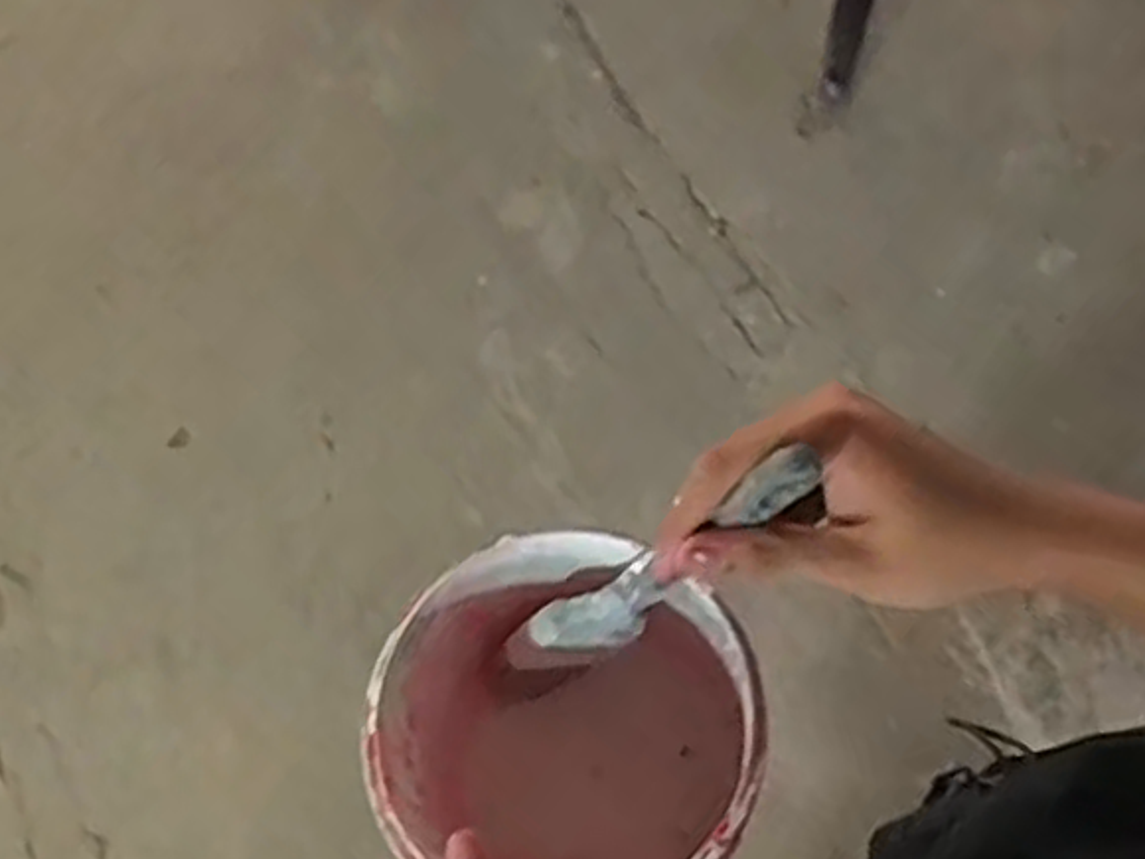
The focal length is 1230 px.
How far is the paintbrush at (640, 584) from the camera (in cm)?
51.7
